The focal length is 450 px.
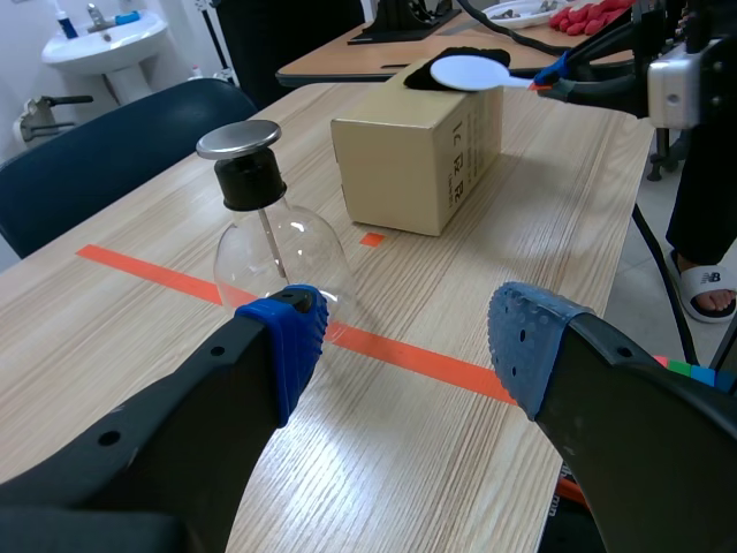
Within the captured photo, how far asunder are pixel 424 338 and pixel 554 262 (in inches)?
5.03

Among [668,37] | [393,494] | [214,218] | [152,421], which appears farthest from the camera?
[214,218]

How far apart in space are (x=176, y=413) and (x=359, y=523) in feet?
0.627

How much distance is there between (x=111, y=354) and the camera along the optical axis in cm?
37.1

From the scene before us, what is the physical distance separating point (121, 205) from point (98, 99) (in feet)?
6.952

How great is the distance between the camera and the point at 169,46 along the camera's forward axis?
7.386ft

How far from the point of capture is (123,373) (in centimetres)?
35.1

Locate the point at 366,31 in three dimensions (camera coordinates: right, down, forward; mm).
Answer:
(-12, -603, 1066)

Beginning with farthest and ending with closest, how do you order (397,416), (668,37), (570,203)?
(570,203), (668,37), (397,416)

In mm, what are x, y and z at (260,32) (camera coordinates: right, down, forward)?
(-301, -687, 1218)

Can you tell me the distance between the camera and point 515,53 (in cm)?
77.5

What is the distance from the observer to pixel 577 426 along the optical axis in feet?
0.332

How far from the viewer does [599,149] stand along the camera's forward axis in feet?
1.589

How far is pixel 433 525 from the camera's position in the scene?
9.00 inches

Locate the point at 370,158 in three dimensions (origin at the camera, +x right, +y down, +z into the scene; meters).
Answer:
(-0.001, -0.110, 0.392)

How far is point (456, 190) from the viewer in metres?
0.423

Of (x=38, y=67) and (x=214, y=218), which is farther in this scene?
(x=38, y=67)

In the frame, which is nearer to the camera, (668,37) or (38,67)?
(668,37)

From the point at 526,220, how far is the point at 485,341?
15.1cm

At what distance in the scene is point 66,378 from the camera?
35.8cm

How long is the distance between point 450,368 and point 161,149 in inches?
23.39

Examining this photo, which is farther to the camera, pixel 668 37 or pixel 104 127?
pixel 104 127

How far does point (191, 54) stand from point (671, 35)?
8.217 feet
